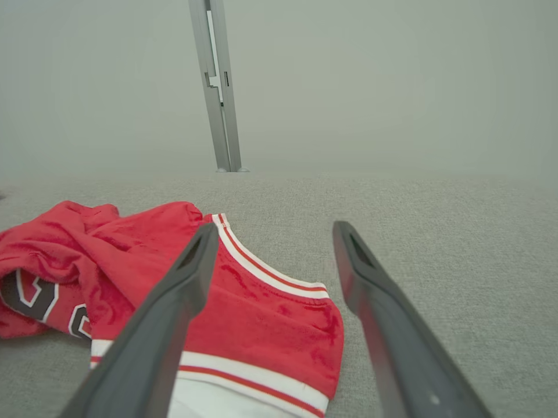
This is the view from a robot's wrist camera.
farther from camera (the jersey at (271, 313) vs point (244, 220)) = point (244, 220)
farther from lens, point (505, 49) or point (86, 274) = point (505, 49)
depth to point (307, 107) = 0.735 m
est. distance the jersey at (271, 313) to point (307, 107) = 0.631 m
